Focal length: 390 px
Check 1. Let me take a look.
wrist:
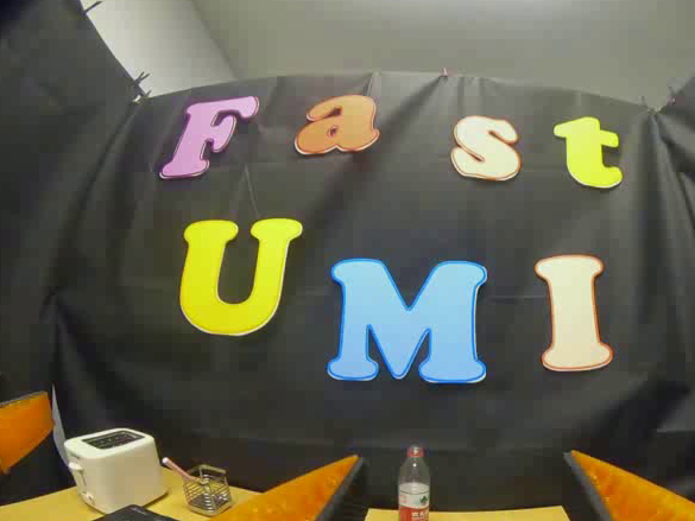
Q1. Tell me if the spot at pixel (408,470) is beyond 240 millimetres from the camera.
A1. yes

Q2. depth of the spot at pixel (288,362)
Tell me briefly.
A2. Its depth is about 817 millimetres.

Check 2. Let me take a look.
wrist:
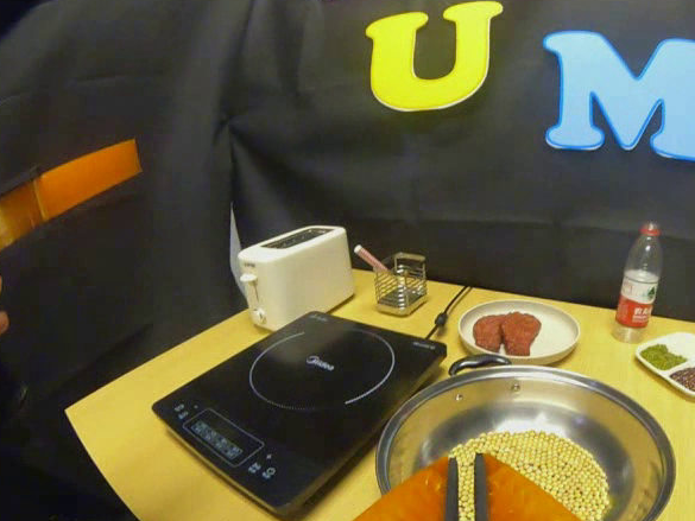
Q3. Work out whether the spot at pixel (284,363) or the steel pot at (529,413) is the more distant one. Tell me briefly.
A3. The spot at pixel (284,363) sits farther back.

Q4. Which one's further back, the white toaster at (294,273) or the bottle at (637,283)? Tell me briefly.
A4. The white toaster is the more distant one.

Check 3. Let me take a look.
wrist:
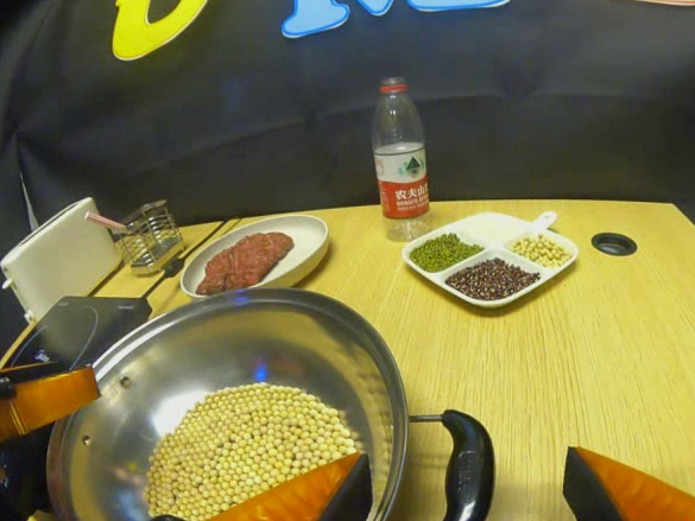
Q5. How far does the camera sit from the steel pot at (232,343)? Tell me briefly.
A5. I'd say 296 millimetres.

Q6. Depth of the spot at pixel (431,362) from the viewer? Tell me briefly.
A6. Roughly 274 millimetres.

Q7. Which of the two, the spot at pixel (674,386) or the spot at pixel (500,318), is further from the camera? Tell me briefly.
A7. I think the spot at pixel (500,318).

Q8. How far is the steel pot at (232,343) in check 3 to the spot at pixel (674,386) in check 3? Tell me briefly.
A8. Around 341 millimetres.

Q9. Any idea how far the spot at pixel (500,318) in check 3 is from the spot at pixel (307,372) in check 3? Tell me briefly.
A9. roughly 166 millimetres

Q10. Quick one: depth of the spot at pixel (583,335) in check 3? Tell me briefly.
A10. That's 248 millimetres.

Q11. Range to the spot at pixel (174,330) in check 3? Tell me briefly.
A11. Around 295 millimetres.

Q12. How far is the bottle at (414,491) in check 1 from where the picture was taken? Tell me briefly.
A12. Its depth is about 558 millimetres.

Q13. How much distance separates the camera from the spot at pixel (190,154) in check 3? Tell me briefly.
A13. About 659 millimetres from the camera.

